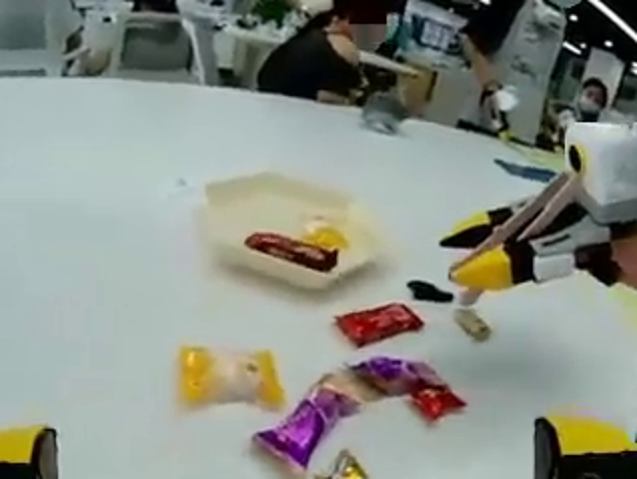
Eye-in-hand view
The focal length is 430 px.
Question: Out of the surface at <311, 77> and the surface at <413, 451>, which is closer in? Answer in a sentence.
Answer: The surface at <413, 451> sits closer.

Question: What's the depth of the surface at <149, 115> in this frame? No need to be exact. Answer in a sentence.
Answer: That's 74 centimeters.

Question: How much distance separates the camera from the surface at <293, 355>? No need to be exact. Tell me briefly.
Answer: Estimated at 33 centimeters.

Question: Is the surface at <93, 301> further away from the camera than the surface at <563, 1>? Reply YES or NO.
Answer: NO.

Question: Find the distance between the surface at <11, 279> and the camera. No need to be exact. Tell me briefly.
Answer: Close to 30 centimeters.

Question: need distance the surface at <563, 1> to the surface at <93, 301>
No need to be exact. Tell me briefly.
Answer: Somewhere around 161 centimeters.

